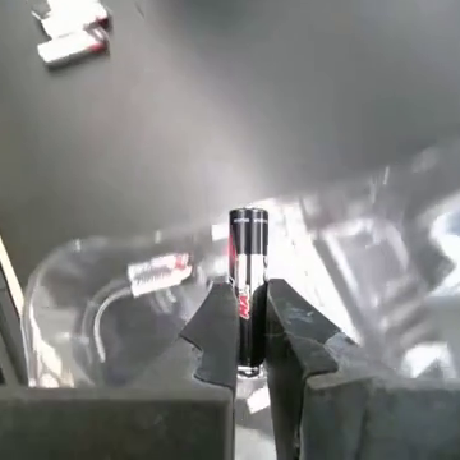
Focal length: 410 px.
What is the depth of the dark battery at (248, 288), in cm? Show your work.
True span ≈ 4.1 cm
Edge pixels: (248, 207), (248, 375)
Apparent span = 375 − 207 = 168 px
Distance = focal length × true span / apparent span = 410 × 4.1 / 168 = 10.0 cm
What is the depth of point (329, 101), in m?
0.33
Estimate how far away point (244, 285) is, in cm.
10.0
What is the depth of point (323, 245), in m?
0.30
